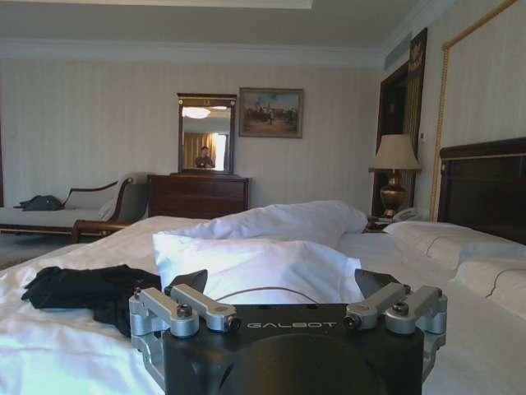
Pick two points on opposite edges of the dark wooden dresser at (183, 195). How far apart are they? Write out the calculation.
Real size ≈ 108.5 cm
Opposite edges: (149, 194), (248, 197)
Size in pixels = √((248 − 149)² + (197 − 194)²) = 99 px
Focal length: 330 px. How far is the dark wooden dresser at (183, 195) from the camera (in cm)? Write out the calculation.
Depth = focal length × real size ÷ size in pixels = 330 × 108.5 ÷ 99 = 361.7 cm
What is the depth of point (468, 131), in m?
2.030
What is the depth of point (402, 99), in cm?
351.8
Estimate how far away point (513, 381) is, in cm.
63.2
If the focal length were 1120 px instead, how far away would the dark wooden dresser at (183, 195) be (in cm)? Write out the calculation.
Depth = focal length × real size ÷ size in pixels = 1120 × 108.5 ÷ 99 = 1227.5 cm
